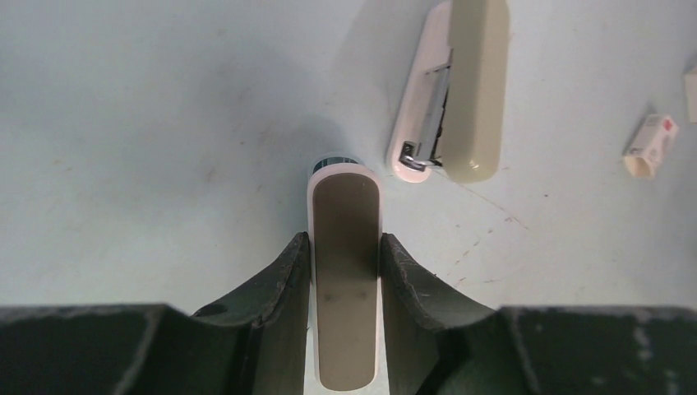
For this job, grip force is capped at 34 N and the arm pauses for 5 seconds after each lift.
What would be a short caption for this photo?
Robot gripper at work on a tabletop

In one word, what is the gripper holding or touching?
Stapler

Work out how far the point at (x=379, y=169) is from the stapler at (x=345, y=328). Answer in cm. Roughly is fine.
9

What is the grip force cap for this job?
34 N

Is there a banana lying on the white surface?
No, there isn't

